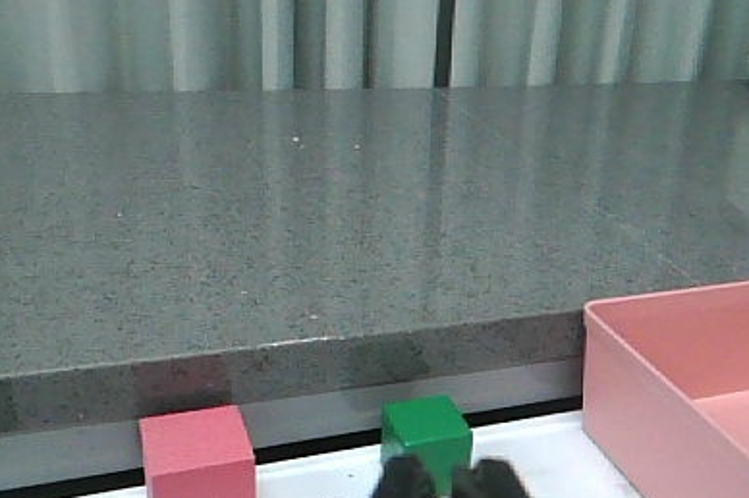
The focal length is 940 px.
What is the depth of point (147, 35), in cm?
108.5
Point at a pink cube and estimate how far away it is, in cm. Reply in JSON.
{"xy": [197, 450], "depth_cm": 56.1}
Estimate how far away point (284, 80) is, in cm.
114.7
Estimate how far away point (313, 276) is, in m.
0.702
